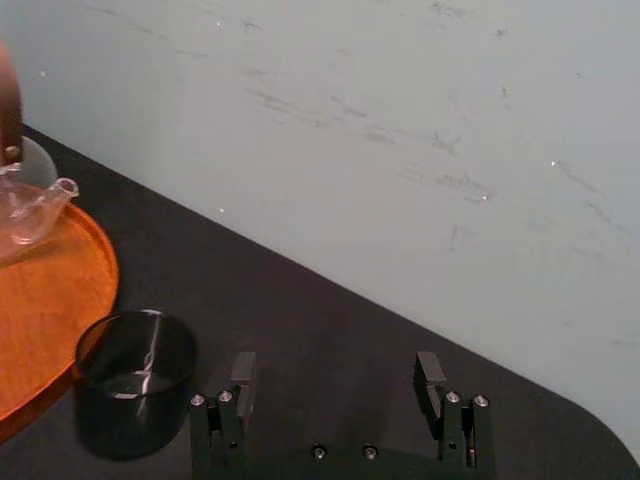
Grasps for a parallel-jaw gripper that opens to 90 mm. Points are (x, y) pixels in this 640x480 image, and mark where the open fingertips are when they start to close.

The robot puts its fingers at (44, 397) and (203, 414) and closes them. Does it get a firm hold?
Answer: Yes

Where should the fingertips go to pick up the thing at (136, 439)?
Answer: [[51, 380], [209, 382]]

